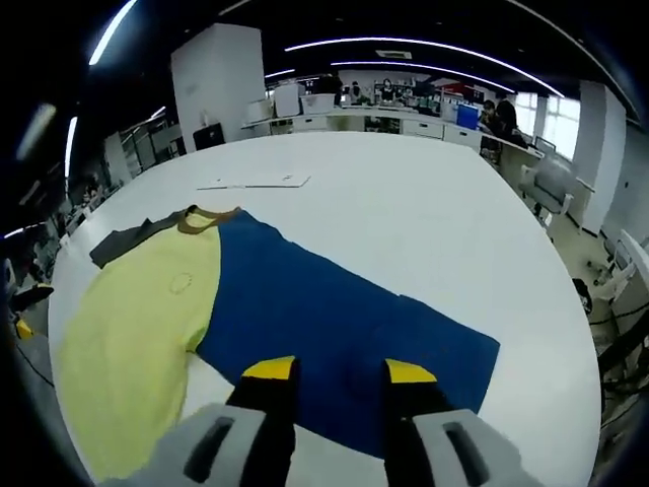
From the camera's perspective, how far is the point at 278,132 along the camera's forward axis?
2557 millimetres

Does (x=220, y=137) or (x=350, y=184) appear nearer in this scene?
(x=350, y=184)

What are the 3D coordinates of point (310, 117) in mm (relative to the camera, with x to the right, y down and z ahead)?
(-241, -1454, 1784)

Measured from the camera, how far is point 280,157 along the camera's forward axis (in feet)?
1.738

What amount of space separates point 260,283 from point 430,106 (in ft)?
18.698

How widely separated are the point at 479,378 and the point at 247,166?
2.011 ft

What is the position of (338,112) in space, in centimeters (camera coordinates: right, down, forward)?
(3.6, -162.9, 191.4)

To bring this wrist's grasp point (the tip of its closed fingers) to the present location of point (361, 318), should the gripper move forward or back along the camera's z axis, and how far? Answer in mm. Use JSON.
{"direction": "forward", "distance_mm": 32}

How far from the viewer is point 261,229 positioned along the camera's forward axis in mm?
251

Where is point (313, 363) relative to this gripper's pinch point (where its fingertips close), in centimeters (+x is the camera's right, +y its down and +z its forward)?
(-2.6, 1.4, 0.7)

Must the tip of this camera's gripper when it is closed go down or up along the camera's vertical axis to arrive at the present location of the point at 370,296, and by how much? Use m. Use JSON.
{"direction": "up", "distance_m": 0.027}

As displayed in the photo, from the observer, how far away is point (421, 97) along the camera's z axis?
146.03 inches

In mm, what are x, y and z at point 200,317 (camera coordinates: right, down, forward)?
(-118, 48, 156)

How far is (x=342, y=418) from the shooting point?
0.349ft

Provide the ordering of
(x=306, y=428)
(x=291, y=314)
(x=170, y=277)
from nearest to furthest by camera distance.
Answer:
1. (x=306, y=428)
2. (x=291, y=314)
3. (x=170, y=277)

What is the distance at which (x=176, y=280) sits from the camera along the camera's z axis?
195 millimetres

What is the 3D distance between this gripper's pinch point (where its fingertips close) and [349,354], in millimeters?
14

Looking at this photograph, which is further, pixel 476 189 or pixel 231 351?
pixel 476 189

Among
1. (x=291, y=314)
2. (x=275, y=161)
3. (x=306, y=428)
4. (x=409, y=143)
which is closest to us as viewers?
(x=306, y=428)

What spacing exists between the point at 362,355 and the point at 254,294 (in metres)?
0.106

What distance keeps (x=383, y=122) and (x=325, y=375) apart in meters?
4.826

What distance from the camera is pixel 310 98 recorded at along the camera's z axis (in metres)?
1.697

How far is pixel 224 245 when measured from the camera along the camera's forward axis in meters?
0.233

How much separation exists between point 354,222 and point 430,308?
14.7 cm

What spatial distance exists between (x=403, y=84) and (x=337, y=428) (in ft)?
19.410

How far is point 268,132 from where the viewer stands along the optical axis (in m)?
2.416

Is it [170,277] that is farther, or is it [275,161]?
[275,161]
